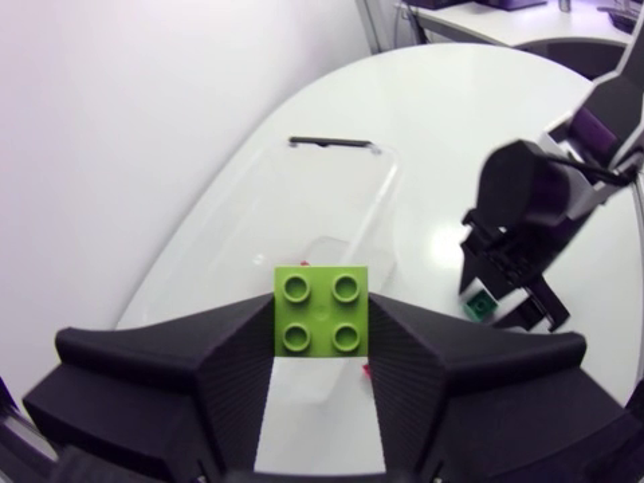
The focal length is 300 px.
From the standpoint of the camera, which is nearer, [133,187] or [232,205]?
[232,205]

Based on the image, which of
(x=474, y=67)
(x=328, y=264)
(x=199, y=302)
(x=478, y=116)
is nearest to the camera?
(x=199, y=302)

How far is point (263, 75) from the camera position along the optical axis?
0.749m

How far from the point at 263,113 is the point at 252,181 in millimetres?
523

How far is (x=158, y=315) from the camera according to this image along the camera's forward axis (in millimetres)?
288

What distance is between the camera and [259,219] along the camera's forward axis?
379 mm

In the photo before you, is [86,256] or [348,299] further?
[86,256]

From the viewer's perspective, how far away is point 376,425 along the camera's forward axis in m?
0.305

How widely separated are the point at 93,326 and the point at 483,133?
881mm

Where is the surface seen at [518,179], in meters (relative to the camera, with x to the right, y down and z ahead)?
(0.131, -0.039, 0.169)

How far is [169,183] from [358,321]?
0.634m

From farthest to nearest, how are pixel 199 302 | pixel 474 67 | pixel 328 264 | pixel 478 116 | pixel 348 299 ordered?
pixel 474 67 → pixel 478 116 → pixel 328 264 → pixel 199 302 → pixel 348 299

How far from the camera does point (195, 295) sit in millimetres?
323

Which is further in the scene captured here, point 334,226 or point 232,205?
point 334,226

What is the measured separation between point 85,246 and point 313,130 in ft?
1.828

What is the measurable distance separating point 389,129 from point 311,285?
0.556 meters

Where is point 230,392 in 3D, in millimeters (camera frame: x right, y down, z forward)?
(-20, 33, 58)

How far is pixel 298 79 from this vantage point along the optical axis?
869mm

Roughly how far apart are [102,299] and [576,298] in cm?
81.9

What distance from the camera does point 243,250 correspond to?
1.209 feet

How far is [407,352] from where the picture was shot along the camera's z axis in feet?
0.199

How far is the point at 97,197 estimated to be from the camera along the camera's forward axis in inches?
18.29

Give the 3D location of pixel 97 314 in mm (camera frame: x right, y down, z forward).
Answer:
(-471, 165, 502)
